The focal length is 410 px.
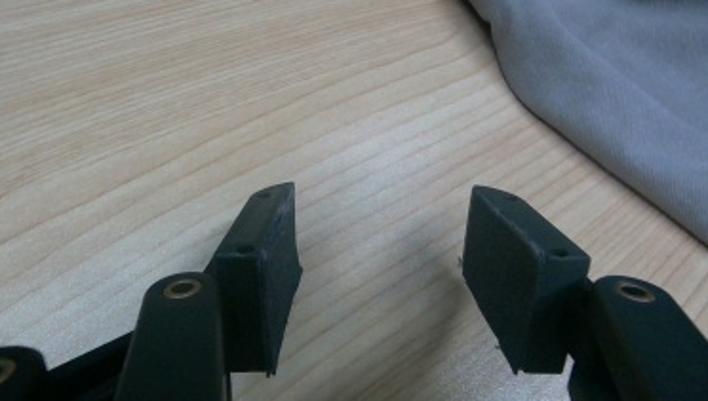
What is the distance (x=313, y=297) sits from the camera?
0.104 metres

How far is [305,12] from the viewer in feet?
0.530

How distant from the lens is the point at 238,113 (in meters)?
0.132

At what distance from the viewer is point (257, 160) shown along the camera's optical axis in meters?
0.123

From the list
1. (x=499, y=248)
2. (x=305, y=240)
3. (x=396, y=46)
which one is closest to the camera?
(x=499, y=248)

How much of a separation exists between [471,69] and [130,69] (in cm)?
12.1

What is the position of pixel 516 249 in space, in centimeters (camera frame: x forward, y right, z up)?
(7.7, 3.0, -0.9)

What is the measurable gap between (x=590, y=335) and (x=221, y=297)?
0.199 ft

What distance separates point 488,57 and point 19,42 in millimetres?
167

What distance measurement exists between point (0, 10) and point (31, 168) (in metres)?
0.073

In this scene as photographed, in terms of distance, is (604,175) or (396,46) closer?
(604,175)

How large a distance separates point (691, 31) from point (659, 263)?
123mm

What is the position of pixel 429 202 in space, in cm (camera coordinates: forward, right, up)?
(12.4, 2.2, -0.1)

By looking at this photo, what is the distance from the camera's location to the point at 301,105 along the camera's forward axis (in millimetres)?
137

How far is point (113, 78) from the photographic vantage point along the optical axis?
0.132 m

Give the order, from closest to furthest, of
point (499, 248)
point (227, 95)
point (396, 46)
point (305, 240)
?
point (499, 248) < point (305, 240) < point (227, 95) < point (396, 46)

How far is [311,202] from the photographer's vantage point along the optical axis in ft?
0.388

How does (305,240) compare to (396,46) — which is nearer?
(305,240)

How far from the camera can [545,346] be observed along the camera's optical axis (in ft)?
0.244

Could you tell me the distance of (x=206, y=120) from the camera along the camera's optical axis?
128 mm

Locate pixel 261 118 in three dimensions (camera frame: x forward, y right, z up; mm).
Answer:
(132, -30, 26)

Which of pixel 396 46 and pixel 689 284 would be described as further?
pixel 396 46

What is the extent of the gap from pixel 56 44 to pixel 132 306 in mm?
100
